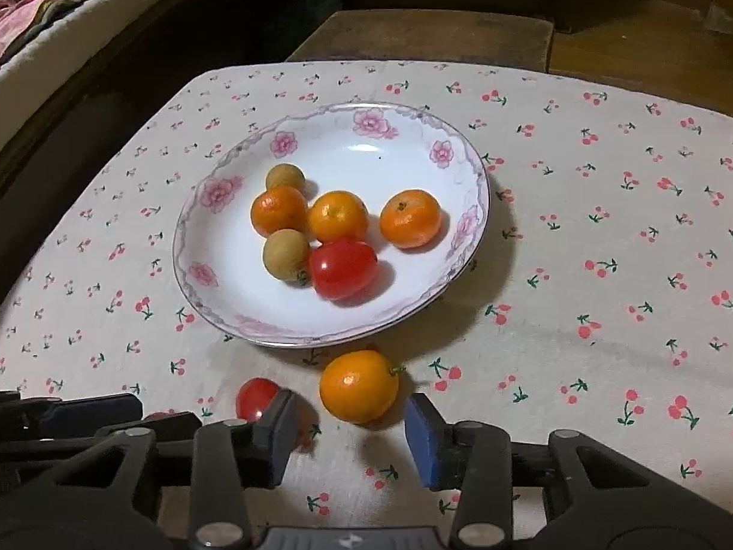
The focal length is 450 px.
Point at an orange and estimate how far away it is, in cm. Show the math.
Location: (359, 386)
Edges: (331, 414), (387, 359)
Size in pixels = sqrt((387 - 331)^2 + (414 - 359)^2) = 78 px
Physical size ≈ 3.6 cm
Depth = focal length * physical size / size in pixels = 450 * 3.6 / 78 = 20.8 cm
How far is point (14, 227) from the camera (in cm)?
34.4
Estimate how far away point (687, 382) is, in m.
0.171
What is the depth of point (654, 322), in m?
0.193
